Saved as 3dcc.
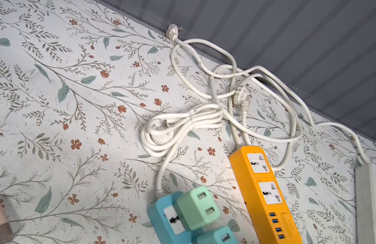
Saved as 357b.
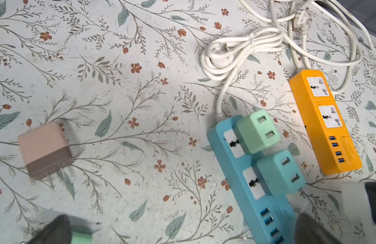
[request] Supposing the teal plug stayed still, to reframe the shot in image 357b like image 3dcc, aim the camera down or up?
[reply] up
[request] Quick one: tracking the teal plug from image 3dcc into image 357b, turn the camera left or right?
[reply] right
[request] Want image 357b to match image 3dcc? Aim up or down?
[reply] up
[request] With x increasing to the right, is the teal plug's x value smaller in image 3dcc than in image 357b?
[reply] yes
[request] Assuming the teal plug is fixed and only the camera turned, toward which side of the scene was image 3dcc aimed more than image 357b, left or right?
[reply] right
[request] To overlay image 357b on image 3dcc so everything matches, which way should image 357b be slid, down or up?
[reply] down
